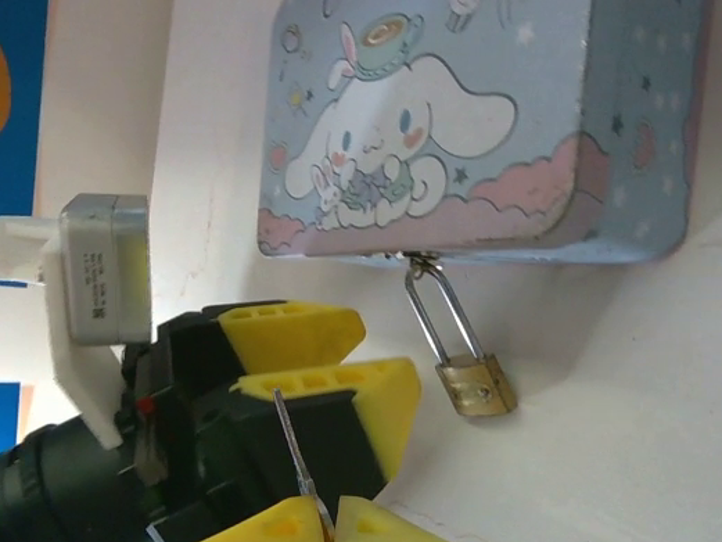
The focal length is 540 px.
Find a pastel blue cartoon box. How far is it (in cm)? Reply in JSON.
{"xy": [464, 130], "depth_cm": 16.9}
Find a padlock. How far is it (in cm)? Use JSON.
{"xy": [477, 384], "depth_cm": 23.0}
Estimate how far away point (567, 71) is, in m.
0.140
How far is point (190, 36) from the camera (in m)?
0.596
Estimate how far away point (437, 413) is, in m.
0.272
